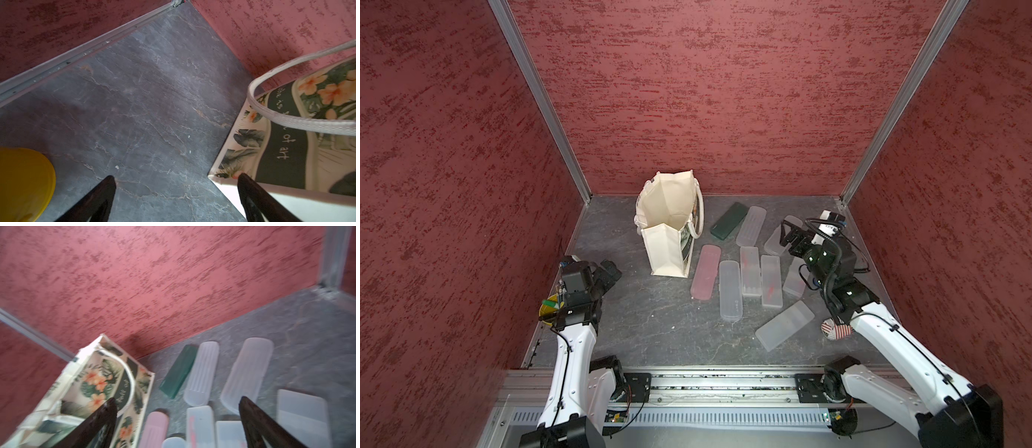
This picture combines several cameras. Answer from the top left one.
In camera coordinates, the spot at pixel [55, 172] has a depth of 160 mm.
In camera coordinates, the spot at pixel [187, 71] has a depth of 325 mm.
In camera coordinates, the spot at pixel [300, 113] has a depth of 214 mm.
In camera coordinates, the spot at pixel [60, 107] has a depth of 182 mm.
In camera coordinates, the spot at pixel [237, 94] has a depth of 403 mm.
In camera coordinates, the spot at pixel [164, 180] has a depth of 220 mm.
